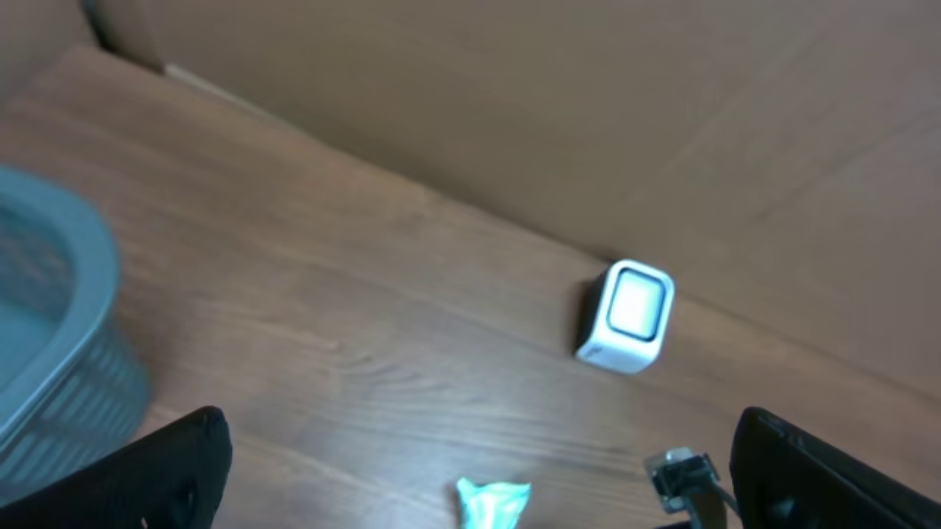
Prompt: Fingertips to the blue plastic lattice basket at pixel (44, 387): how far? Report lengths in millimeters. Roughly is fine.
Response: 239

